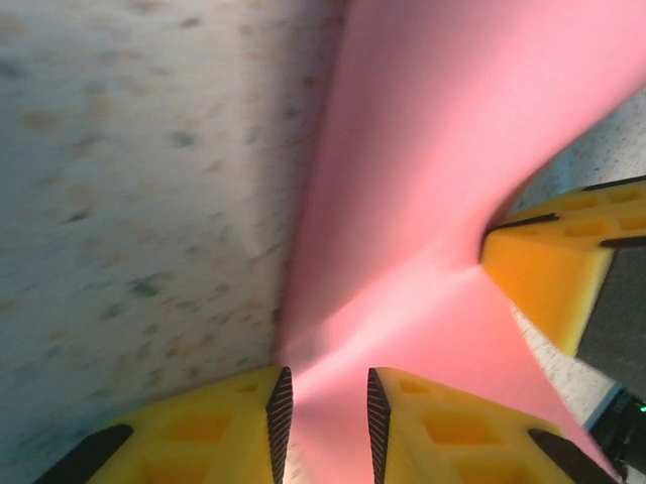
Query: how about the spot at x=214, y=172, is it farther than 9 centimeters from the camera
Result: No
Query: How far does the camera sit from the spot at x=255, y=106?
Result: It's 7.1 centimeters away.
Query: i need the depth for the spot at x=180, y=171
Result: About 6.6 centimeters.
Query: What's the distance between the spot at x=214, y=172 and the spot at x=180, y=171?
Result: Around 0.6 centimeters.
